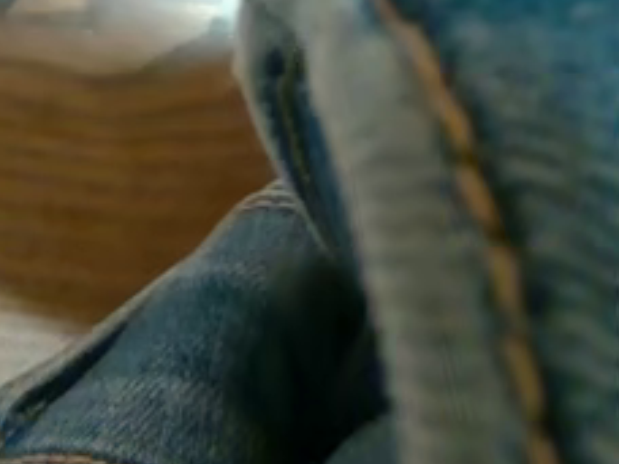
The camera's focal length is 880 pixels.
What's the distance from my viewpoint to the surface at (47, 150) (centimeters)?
24.1
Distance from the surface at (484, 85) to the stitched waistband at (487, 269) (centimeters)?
1.3
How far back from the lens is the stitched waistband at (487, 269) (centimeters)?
5.6
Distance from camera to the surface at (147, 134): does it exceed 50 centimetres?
no
